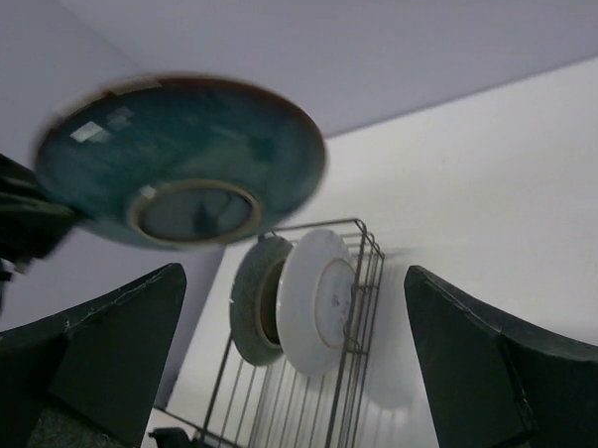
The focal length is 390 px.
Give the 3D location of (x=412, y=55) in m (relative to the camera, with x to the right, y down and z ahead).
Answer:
(0.208, -0.310, 0.706)

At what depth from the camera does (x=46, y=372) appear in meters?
0.074

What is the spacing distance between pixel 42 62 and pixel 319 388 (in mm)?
836

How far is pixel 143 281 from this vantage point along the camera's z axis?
121 millimetres

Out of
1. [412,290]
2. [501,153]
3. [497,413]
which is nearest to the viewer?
[497,413]

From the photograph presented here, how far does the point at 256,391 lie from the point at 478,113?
25.82 inches

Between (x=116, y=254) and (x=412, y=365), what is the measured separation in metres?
0.676

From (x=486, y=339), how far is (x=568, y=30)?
27.95 inches

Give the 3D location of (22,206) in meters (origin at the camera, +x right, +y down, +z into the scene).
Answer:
(-0.195, -0.012, 0.276)

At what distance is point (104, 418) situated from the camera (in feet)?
0.310

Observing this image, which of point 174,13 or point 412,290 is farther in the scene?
point 174,13

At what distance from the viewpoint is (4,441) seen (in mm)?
68

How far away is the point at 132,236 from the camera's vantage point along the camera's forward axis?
310mm

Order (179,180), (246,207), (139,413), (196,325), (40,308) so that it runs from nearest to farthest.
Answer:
(139,413) < (179,180) < (246,207) < (40,308) < (196,325)

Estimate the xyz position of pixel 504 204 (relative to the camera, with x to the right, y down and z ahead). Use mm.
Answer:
(313, -29, 582)

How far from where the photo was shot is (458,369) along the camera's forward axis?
0.313 feet

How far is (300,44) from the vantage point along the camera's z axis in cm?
75.7

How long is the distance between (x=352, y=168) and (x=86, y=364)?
31.55 inches

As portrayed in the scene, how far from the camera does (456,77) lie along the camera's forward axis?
0.719 m

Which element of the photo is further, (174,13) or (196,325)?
(196,325)

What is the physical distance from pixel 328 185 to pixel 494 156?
357mm

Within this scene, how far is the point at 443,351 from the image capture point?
106mm

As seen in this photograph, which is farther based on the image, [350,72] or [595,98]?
[350,72]
